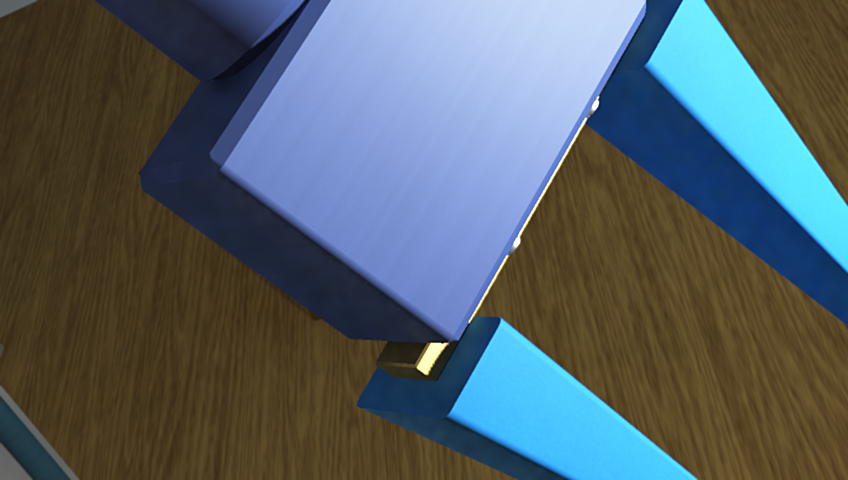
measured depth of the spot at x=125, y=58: 4.02 m
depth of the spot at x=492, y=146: 0.29 m
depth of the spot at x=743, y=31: 2.88 m
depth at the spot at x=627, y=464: 0.31 m
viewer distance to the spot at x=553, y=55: 0.30 m
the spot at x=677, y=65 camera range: 0.32 m
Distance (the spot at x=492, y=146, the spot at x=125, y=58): 3.85 m
